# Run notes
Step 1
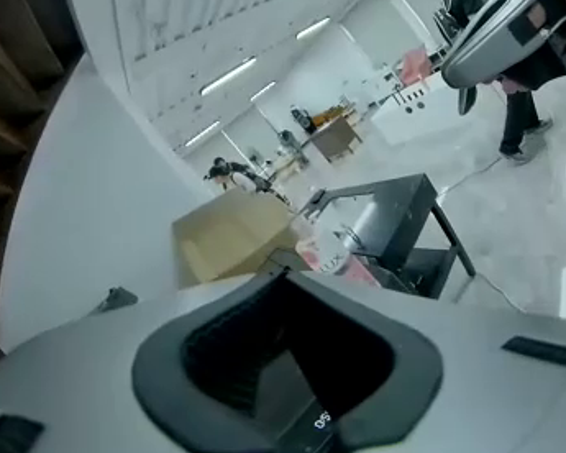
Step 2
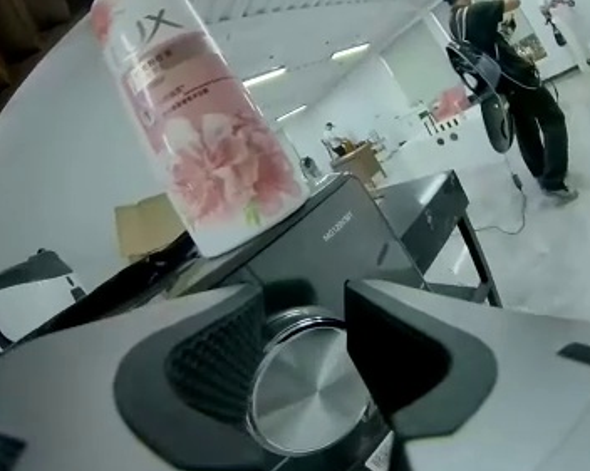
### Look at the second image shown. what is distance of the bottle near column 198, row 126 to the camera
about 0.11 m

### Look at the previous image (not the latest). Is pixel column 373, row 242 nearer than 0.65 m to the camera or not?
no

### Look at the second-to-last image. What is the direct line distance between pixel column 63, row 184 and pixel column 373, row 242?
about 1.76 m

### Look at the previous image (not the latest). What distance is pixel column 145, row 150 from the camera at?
about 1.47 m

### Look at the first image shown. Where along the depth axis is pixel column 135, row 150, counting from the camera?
about 1.44 m

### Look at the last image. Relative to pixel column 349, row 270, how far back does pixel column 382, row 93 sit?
about 4.98 m

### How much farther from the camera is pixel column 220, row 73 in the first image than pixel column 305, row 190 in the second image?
3.50 m

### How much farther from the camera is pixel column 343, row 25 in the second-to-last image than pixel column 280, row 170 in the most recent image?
4.66 m

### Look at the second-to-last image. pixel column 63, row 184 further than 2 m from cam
no

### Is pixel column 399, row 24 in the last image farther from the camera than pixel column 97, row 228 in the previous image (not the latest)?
yes

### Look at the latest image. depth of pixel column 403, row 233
about 0.68 m

